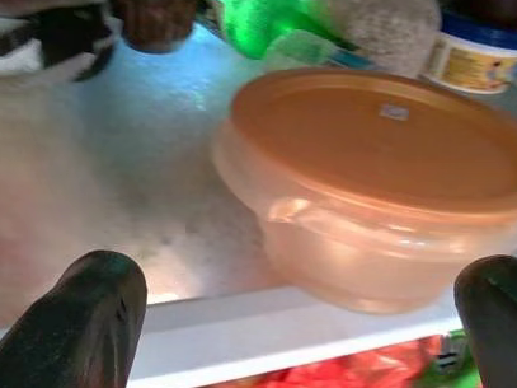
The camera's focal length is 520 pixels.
the orange container distance to camera: 178 mm
the orange container width across: 120 mm
